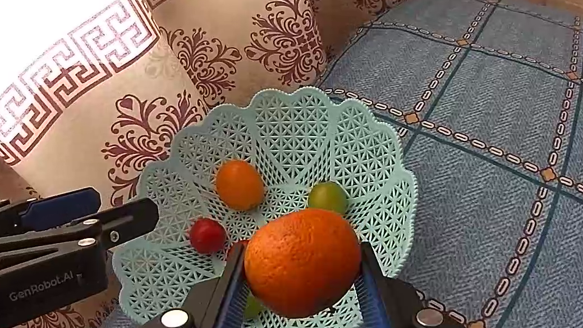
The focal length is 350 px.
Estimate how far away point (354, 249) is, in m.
0.100
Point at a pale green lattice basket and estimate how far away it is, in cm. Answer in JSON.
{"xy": [303, 140], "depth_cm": 28.3}
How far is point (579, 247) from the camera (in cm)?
17.7
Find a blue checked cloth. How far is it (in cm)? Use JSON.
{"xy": [574, 160], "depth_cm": 21.1}
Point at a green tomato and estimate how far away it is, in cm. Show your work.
Location: (325, 195)
Edges: (309, 192), (348, 200)
Size in pixels = √((348 - 309)² + (200 - 192)²) = 40 px
Physical size ≈ 2.8 cm
Distance = focal length × physical size / size in pixels = 350 × 2.8 / 40 = 24.5 cm
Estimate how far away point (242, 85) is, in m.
0.419
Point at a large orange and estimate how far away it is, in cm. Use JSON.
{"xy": [303, 259], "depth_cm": 9.4}
